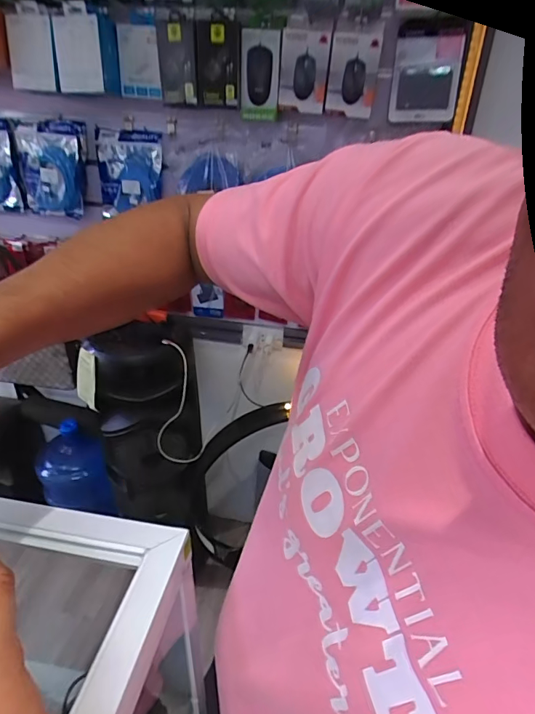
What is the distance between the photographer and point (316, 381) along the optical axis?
0.939ft

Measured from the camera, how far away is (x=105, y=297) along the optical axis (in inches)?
13.02

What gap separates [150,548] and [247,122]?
0.89 m

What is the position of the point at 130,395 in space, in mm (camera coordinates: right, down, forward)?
(-322, 90, 1026)

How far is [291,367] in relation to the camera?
1.26m

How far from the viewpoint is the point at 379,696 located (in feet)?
0.65

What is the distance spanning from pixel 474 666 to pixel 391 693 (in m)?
0.04

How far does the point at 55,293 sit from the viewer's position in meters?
0.30

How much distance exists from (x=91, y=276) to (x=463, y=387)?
0.26m

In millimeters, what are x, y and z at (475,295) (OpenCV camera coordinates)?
(102, -30, 214)

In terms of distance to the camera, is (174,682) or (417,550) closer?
(417,550)

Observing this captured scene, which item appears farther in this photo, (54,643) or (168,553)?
(54,643)

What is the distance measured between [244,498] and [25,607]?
0.76 m

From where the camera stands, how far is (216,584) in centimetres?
141.9

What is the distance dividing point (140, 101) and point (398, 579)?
104.1 centimetres

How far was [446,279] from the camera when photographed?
230 millimetres

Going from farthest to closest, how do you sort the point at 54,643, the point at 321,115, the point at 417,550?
the point at 54,643 → the point at 321,115 → the point at 417,550

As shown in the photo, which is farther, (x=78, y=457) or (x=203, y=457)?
(x=78, y=457)

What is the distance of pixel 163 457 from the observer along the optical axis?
1.14m

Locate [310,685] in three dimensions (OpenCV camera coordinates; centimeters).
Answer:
(2.5, 18.8, 25.0)

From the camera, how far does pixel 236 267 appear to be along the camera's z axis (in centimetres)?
34.1

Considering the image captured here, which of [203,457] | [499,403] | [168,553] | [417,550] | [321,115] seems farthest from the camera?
[203,457]

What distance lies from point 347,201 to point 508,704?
0.25 m
